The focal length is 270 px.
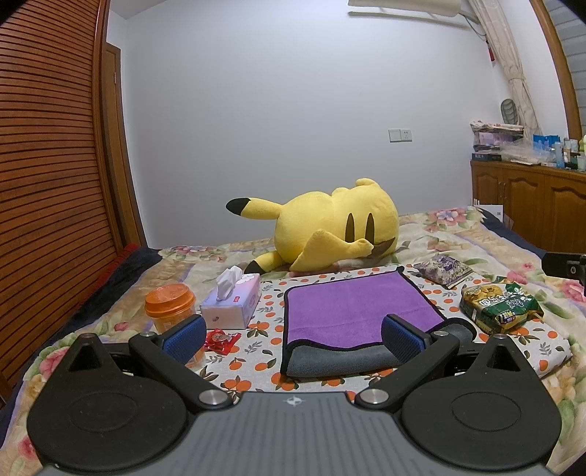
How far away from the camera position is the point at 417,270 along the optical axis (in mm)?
658

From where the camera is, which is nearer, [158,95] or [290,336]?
[290,336]

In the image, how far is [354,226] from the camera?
77.1cm

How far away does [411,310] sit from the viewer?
0.48 meters

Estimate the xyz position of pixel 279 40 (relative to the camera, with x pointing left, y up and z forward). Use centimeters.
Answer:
(11.1, 148.6, 146.3)

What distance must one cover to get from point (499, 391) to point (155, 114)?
2184 mm

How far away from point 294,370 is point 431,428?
335 millimetres

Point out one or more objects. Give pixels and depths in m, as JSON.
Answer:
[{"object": "yellow plush toy", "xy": [330, 234], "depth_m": 0.697}, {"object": "orange-lidded jar", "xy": [170, 308], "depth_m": 0.356}, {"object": "red wrapper", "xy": [220, 339], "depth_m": 0.459}, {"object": "purple packet", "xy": [443, 269], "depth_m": 0.569}, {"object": "green snack bag", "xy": [498, 308], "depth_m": 0.363}, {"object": "tissue box", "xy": [233, 304], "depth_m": 0.500}]

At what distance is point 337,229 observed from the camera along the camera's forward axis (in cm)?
77.2

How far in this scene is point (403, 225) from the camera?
3.454ft

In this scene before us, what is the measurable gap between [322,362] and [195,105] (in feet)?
6.17

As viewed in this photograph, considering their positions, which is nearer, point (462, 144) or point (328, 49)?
point (328, 49)

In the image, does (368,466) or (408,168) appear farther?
(408,168)

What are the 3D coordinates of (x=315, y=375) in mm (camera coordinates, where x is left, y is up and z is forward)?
(-28, -170, 355)

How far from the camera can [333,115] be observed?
1.64 metres

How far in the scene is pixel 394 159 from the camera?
1.73 m

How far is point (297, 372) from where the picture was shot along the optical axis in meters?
0.35

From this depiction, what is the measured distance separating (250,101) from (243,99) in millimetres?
52
